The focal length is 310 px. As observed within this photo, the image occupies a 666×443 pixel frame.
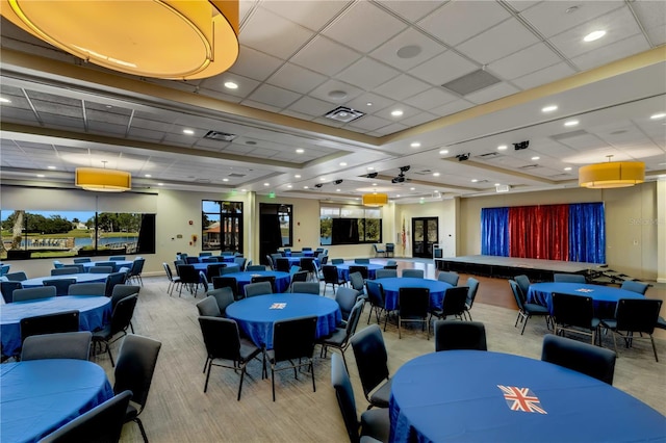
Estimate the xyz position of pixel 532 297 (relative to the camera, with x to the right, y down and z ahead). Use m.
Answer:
(3.76, 1.44, 5.83)

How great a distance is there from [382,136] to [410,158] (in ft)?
4.65

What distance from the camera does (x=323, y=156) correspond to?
322 inches

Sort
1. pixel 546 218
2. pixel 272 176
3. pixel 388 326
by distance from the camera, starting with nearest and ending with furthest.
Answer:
pixel 388 326, pixel 272 176, pixel 546 218

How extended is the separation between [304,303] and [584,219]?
1296 centimetres

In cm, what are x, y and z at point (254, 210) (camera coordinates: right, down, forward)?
(-369, -51, 1452)

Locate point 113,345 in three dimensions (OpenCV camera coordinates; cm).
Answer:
(-356, 202, 502)

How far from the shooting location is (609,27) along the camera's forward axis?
118 inches

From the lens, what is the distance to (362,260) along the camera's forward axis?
930 centimetres

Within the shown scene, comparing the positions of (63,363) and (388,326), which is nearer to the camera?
(63,363)

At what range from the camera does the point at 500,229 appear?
14703 millimetres

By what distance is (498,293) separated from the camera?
8930mm

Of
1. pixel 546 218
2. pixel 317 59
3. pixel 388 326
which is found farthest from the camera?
pixel 546 218

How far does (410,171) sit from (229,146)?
567cm

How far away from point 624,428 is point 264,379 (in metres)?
3.39

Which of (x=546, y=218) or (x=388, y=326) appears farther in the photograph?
(x=546, y=218)

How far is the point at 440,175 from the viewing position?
10.6 metres

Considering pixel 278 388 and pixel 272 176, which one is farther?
pixel 272 176

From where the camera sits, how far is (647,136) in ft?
20.3

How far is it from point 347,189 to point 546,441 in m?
13.4

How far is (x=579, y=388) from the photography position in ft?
6.76

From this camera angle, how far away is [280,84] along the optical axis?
13.9ft

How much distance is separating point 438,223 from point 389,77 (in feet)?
49.2
